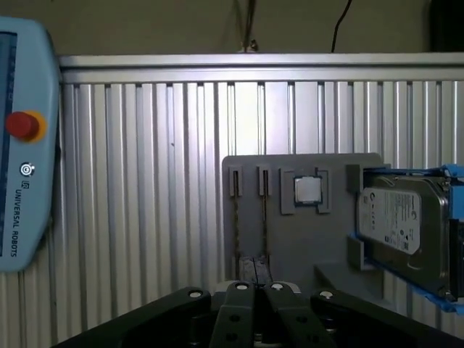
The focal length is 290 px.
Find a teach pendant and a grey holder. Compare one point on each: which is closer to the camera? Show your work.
Teach pendant: pixel (26, 144), depth ≈ 32.7 cm
Grey holder: pixel (291, 247), depth ≈ 36.9 cm
Depths: 32.7 < 36.9
Closer: teach pendant
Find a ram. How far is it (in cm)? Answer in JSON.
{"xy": [236, 225], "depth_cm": 36.4}
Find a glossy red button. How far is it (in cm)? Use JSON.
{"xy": [22, 125], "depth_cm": 30.8}
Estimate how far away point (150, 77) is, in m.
0.368
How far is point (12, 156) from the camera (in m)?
0.328
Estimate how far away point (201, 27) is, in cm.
86.1
